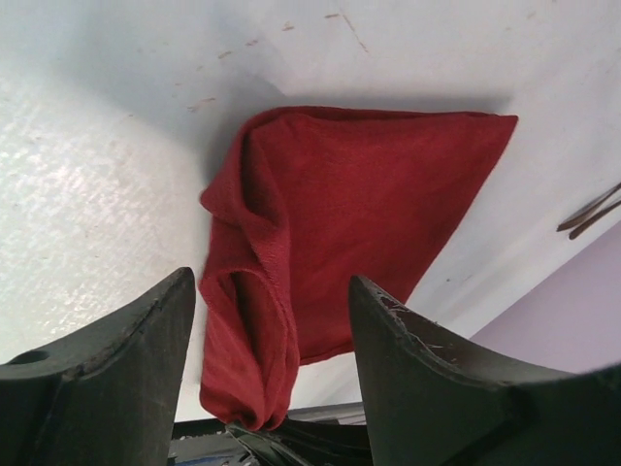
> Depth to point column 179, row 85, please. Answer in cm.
15
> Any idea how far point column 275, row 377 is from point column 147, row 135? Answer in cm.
15
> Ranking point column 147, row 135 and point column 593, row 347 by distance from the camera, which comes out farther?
point column 593, row 347
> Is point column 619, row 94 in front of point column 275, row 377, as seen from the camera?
No.
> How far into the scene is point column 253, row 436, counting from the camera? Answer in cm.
30
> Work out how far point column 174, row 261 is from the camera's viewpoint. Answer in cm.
21
